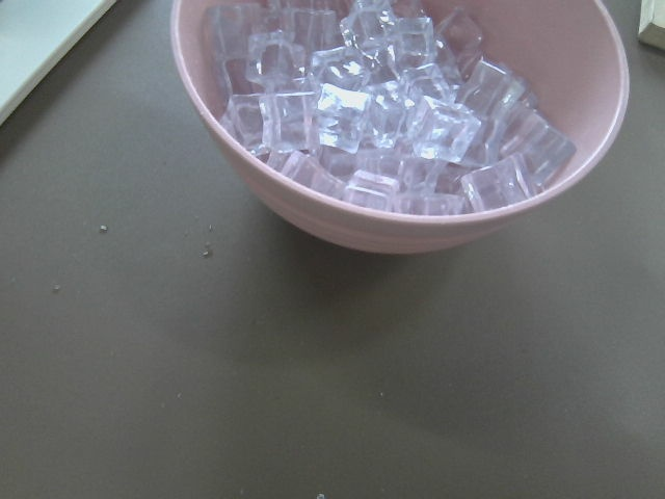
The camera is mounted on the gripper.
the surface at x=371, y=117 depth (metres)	0.233
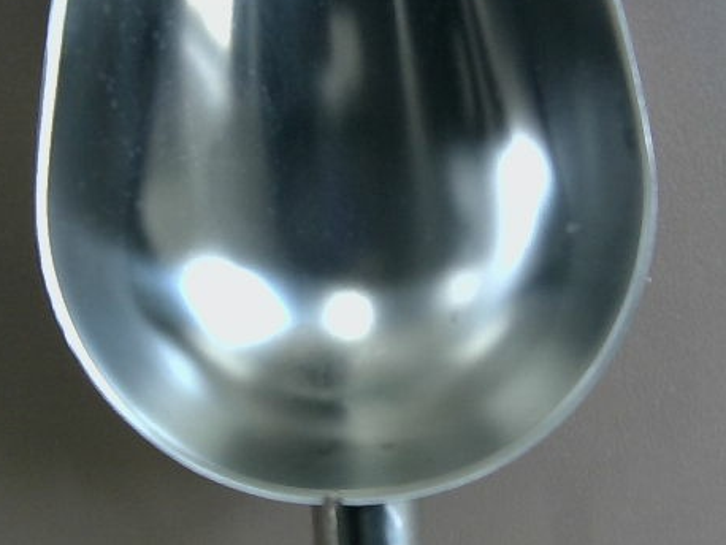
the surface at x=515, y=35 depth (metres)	0.137
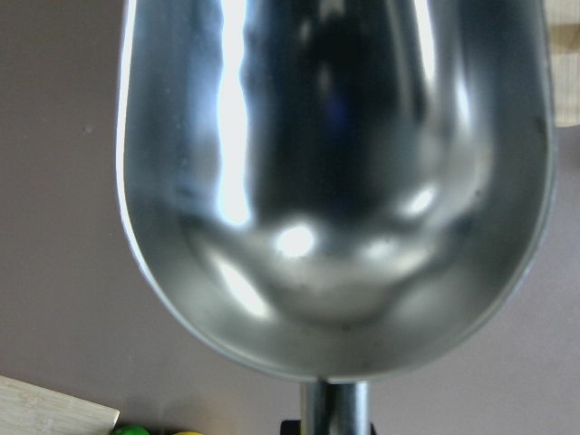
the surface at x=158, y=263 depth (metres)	0.150
